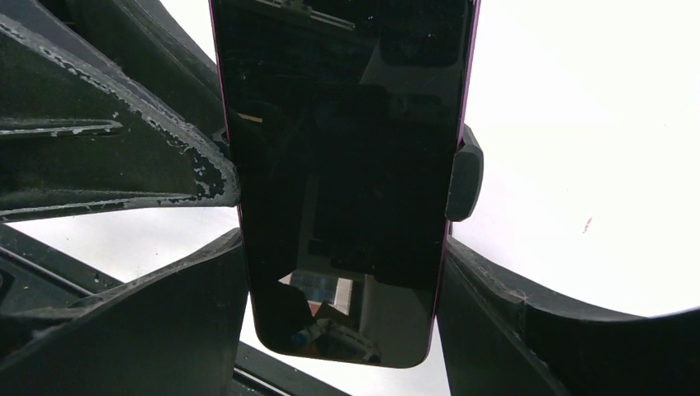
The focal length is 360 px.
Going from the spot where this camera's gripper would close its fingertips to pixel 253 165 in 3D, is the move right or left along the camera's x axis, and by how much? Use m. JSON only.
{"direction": "left", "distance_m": 0.026}

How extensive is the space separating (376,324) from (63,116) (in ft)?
0.38

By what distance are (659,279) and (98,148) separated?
1.275 feet

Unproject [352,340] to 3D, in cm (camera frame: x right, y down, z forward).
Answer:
(0.2, 5.5, 13.5)

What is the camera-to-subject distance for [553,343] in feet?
0.20

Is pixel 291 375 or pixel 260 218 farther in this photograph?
pixel 291 375

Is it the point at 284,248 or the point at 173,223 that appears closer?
the point at 284,248

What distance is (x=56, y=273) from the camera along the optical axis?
0.34 m

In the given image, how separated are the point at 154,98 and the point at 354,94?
0.05 meters

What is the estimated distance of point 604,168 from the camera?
310 mm

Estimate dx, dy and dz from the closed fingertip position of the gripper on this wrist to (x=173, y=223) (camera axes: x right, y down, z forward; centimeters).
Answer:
(-16.4, 0.8, 19.1)

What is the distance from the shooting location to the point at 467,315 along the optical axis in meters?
0.10

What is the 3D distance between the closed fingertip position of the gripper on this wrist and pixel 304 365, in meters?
0.21

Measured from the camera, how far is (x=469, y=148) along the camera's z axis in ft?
0.33

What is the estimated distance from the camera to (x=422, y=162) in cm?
10.4

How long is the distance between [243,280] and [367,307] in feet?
0.15

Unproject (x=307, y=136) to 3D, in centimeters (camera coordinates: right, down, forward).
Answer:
(-1.2, -1.7, 10.4)

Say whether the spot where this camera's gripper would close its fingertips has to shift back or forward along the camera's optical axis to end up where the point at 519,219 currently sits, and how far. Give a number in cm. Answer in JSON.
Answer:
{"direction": "forward", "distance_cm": 16.1}

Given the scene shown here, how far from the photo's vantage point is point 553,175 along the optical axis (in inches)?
12.33

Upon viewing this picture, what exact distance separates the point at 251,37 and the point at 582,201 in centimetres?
31.7

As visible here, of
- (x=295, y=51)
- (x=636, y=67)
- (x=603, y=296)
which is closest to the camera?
(x=295, y=51)

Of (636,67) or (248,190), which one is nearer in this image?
(248,190)

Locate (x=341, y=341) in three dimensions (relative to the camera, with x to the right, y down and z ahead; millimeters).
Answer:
(-2, 56, 136)

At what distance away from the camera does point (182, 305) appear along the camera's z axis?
82mm

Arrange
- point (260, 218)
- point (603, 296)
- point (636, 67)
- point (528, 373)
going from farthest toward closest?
point (636, 67) > point (603, 296) > point (260, 218) > point (528, 373)

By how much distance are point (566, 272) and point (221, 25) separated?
320mm

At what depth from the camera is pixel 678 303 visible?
0.29 meters
